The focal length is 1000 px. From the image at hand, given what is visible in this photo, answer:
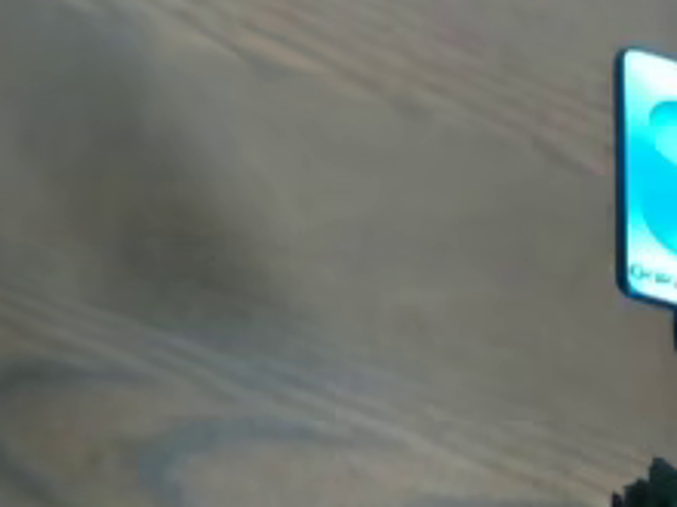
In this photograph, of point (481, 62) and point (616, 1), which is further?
point (616, 1)

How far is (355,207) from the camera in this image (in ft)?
1.705

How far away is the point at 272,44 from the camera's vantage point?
540mm

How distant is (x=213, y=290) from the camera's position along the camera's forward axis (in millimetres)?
475

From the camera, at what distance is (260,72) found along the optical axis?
530 mm

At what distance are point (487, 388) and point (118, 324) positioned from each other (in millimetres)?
181

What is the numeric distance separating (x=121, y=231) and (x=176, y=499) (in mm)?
126

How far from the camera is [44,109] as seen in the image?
478mm

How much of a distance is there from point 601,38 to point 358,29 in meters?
0.155

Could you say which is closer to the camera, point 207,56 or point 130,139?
point 130,139

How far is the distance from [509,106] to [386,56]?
0.244ft

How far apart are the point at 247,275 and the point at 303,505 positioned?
10.9 centimetres

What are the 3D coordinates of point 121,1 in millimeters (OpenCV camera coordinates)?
(-116, -135, 517)

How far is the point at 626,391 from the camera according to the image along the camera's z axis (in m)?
0.535

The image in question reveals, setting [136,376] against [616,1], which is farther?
[616,1]

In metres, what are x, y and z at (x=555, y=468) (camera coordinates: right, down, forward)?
(0.098, 0.100, 0.505)

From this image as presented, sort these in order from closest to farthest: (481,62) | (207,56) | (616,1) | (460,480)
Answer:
(460,480) → (207,56) → (481,62) → (616,1)

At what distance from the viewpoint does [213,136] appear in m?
0.506

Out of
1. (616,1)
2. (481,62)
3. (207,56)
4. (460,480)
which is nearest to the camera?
(460,480)

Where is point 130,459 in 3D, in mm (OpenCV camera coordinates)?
(-91, 90, 432)

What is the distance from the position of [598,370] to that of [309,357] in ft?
0.495

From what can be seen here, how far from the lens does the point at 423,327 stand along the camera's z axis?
50.8cm

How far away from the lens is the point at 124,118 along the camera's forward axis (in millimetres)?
492
